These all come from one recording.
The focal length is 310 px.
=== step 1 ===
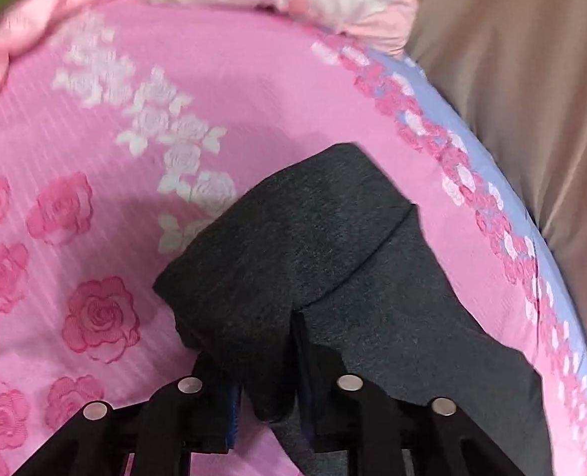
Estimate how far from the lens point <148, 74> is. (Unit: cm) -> 17.8
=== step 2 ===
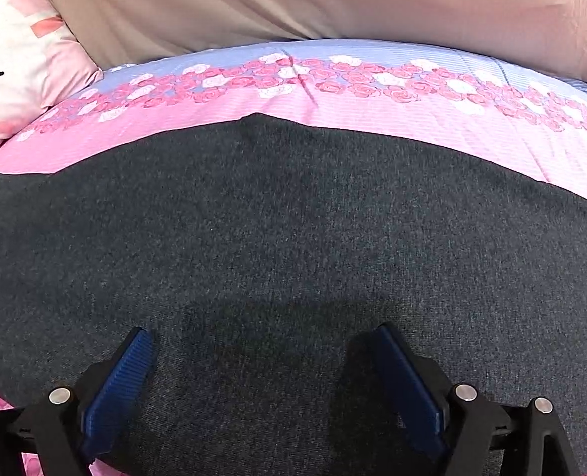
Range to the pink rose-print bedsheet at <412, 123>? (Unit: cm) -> 23.0
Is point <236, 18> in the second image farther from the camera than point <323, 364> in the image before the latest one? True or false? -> True.
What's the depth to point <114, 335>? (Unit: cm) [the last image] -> 11.2
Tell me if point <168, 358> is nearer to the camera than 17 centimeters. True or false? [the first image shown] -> True.
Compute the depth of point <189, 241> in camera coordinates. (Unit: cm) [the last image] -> 13.9
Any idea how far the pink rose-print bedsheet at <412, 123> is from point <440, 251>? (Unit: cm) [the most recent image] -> 14.6
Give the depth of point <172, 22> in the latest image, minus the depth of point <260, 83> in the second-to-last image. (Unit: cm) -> 15.0
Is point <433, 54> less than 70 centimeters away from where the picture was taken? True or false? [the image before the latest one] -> True.
